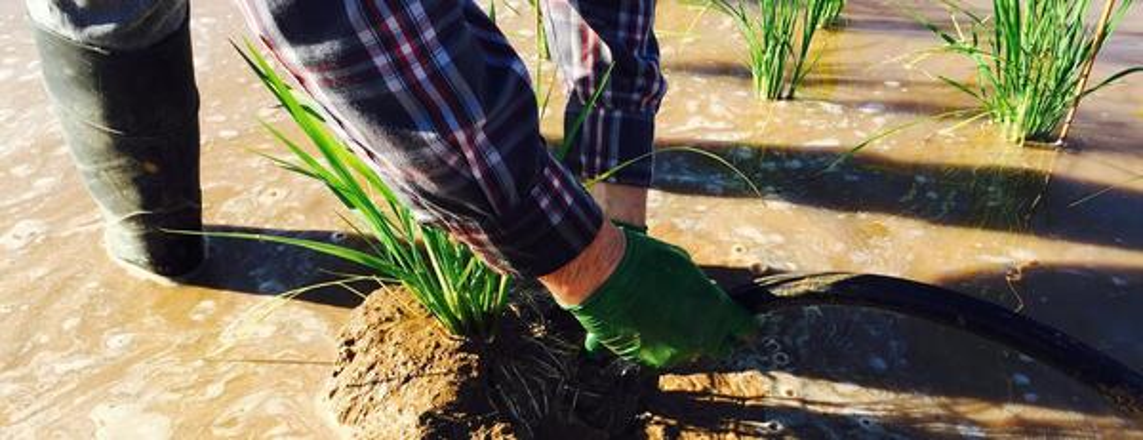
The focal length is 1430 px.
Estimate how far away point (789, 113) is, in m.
1.791
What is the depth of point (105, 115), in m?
1.400
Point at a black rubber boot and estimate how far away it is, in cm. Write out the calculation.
Location: (134, 143)
Edges: (100, 48), (178, 275)
Apparent span = √((178 - 100)² + (275 - 48)²) = 240 px
True span ≈ 23.9 cm
Distance from the camera = focal length × true span / apparent span = 1430 × 23.9 / 240 = 142.4 cm
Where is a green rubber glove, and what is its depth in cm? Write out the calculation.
Location: (660, 309)
Edges: (566, 307), (755, 326)
Apparent span = √((755 - 566)² + (326 - 307)²) = 190 px
True span ≈ 15.4 cm
Distance from the camera = focal length × true span / apparent span = 1430 × 15.4 / 190 = 115.9 cm
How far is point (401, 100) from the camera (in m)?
0.960
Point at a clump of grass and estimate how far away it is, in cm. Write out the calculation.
Location: (385, 223)
Edges: (240, 52), (492, 330)
Apparent span = √((492 - 240)² + (330 - 52)²) = 375 px
True span ≈ 33.1 cm
Distance from the camera = focal length × true span / apparent span = 1430 × 33.1 / 375 = 126.2 cm
